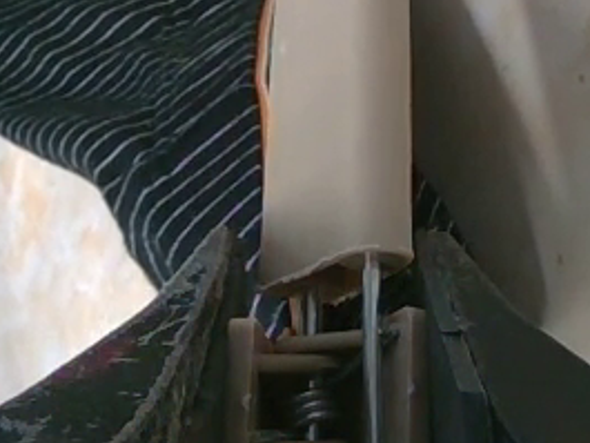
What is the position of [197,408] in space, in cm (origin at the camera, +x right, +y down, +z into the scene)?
(-0.8, 1.5, 8.3)

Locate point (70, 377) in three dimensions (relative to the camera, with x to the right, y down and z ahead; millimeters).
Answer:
(-20, 14, 92)

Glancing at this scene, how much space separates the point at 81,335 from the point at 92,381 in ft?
1.376

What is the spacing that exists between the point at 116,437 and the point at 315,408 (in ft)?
0.179

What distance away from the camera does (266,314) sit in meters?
0.141

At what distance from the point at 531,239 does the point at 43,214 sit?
14.00 inches

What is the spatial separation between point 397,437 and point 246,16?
156mm

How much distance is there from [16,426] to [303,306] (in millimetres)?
65

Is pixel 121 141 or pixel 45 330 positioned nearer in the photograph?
pixel 121 141

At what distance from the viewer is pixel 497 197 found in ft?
0.792

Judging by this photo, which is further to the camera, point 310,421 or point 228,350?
point 310,421

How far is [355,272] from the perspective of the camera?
0.438 ft

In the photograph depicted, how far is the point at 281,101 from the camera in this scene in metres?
0.146

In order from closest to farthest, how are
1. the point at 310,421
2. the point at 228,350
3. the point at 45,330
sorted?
the point at 228,350
the point at 310,421
the point at 45,330

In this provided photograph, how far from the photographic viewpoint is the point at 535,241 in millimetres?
232

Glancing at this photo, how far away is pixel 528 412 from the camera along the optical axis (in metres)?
0.079

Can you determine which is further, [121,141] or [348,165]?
[121,141]

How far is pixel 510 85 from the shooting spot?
233 millimetres

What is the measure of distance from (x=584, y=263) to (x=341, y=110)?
105 millimetres

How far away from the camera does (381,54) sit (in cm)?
13.7

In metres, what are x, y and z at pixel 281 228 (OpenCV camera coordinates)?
(-0.002, 0.001, 0.139)

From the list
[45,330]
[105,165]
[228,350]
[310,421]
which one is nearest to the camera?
[228,350]

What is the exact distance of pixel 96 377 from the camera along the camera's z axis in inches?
3.57
